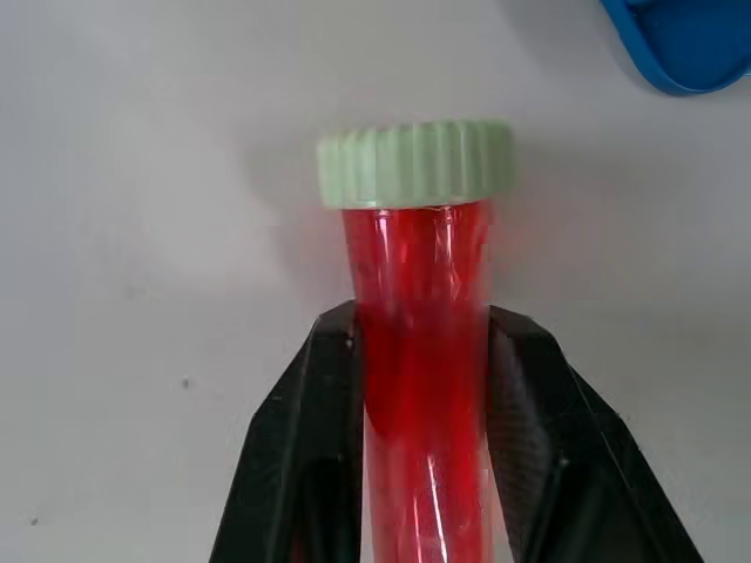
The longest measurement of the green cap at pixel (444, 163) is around 34 millimetres.
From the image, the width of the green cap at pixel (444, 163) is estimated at 12 millimetres.
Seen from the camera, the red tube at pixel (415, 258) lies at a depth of 79 millimetres.
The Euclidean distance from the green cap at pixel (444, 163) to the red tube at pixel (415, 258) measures 16 millimetres.
